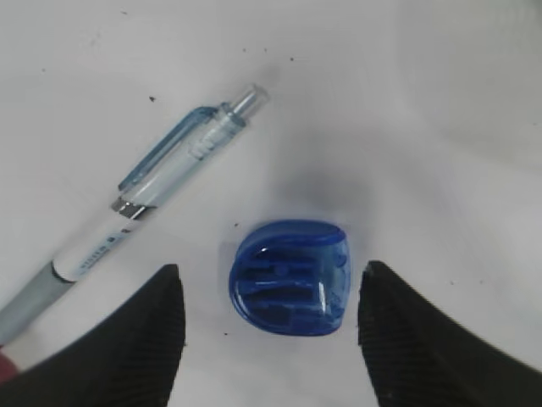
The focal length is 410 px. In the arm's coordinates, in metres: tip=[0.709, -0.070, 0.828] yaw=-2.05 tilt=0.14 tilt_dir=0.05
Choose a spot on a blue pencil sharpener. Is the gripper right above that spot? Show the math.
Blue pencil sharpener: pixel (290, 278)
Spot straight below the gripper: (271, 251)
Error right in the image ~ 0.006 m
Error up in the image ~ -0.010 m
Image right, in the arm's axes = (cos(yaw), sin(yaw)) = (cos(-2.05), sin(-2.05)) = (-0.461, -0.887)
Image up, in the arm's axes = (-sin(yaw), cos(yaw)) = (0.887, -0.461)
Move = error right * image right + error up * image up = 0.006 * (-0.461, -0.887) + (-0.010) * (0.887, -0.461) = (-0.012, -0.001) m
New position = tip + move = (0.709, -0.070) + (-0.012, -0.001) = (0.697, -0.071) m
Distance to move = sqrt((-0.012)**2 + (-0.001)**2) = 0.012 m
Lined up (within 0.02 m)? 0.012 < 0.02, so yes
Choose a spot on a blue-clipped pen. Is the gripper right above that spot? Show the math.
Blue-clipped pen: pixel (145, 195)
Spot straight below the gripper: (271, 251)
Error right in the image ~ -0.043 m
Error up in the image ~ 0.015 m
Image right, in the arm's axes = (cos(yaw), sin(yaw)) = (cos(-2.05), sin(-2.05)) = (-0.461, -0.887)
Image up, in the arm's axes = (-sin(yaw), cos(yaw)) = (0.887, -0.461)
Move = error right * image right + error up * image up = -0.043 * (-0.461, -0.887) + 0.015 * (0.887, -0.461) = (0.033, 0.031) m
New position = tip + move = (0.709, -0.070) + (0.033, 0.031) = (0.742, -0.039) m
Distance to move = sqrt(0.033**2 + 0.031**2) = 0.045 m
Lined up (within 0.02 m)? 0.045 >= 0.02, so no
